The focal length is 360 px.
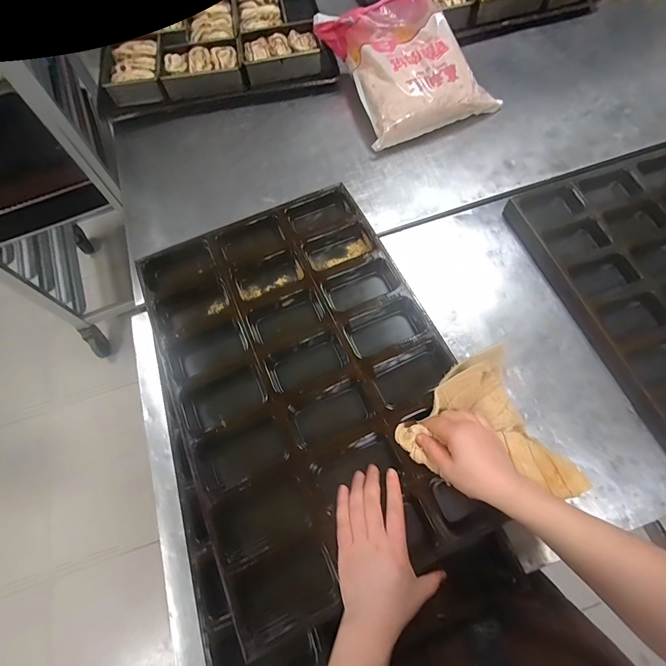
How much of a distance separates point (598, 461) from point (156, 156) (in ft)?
3.389

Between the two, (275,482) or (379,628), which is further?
(275,482)

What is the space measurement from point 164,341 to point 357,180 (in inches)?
20.08

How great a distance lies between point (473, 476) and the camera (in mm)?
402

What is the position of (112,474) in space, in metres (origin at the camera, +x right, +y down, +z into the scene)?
(-0.957, 0.616, 1.565)

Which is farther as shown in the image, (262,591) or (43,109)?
(43,109)

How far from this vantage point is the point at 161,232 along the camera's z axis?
737mm

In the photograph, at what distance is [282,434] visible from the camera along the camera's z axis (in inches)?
19.30

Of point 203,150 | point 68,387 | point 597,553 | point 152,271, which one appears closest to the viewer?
point 597,553

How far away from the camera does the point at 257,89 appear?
876 mm

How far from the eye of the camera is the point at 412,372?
536 mm

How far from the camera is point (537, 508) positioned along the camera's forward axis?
364 millimetres

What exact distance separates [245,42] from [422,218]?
25.30 inches

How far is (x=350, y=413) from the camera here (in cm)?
51.1

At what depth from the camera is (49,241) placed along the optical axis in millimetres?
1307

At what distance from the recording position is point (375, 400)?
0.508 meters

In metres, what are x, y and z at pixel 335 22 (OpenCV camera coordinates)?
(0.006, -0.698, 0.810)

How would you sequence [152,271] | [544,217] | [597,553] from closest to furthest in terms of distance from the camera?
[597,553], [152,271], [544,217]

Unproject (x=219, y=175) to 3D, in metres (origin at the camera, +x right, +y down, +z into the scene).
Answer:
(-0.248, -0.345, 0.789)

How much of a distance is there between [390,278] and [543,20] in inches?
36.72

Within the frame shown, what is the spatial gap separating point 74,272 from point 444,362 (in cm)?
150.9

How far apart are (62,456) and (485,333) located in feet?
5.605

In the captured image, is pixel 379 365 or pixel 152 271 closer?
pixel 379 365
